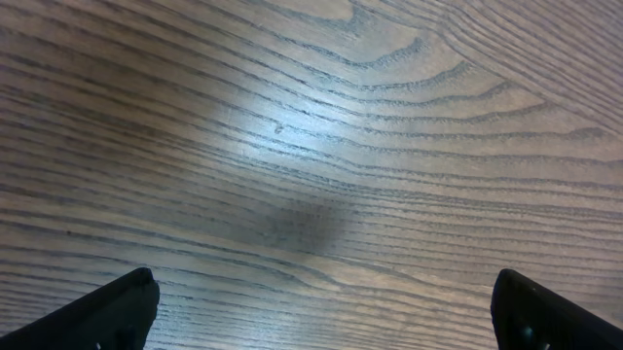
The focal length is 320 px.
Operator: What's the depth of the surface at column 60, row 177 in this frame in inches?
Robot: 5.0
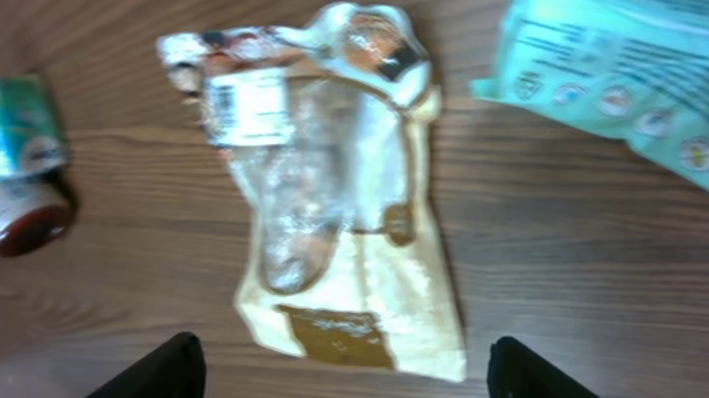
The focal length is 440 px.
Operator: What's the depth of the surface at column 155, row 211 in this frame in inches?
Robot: 13.4
